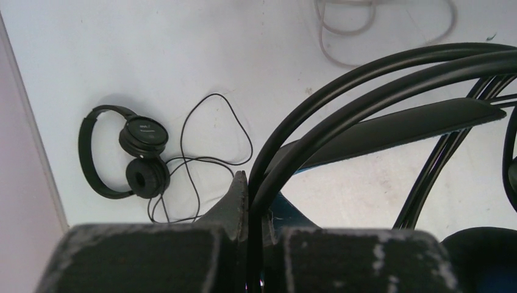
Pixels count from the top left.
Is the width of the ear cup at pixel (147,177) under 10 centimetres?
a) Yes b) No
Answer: a
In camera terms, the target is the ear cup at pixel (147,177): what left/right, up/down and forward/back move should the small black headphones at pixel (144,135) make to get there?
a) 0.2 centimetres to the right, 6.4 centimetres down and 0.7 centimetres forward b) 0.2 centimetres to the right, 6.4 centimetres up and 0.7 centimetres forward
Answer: a
